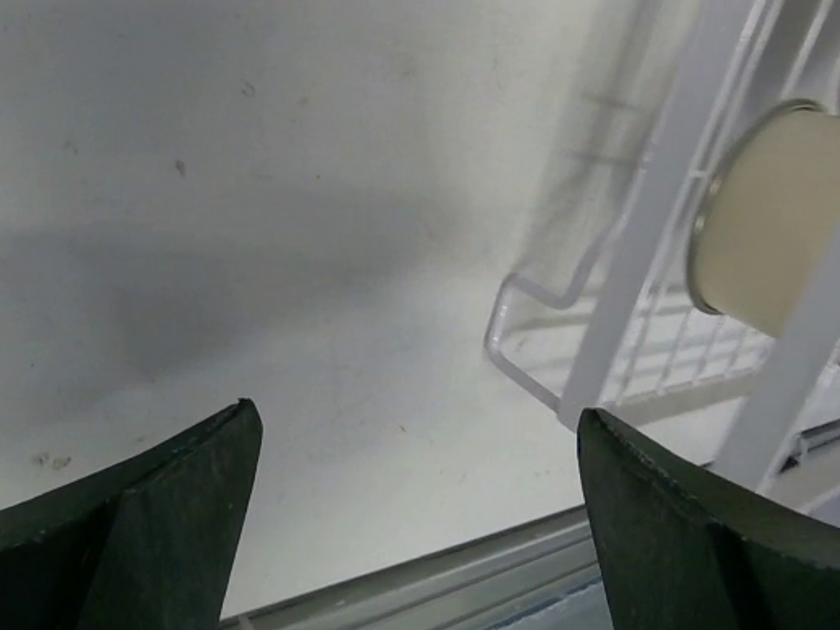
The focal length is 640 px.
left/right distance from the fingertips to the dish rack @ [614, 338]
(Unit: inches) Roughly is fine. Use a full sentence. In the left-right direction, the dish rack @ [614, 338] is displaced from the claw by 2 inches right.
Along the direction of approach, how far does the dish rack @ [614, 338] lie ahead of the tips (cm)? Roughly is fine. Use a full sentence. To be level with the dish rack @ [614, 338], the gripper must still advance 4 centimeters.
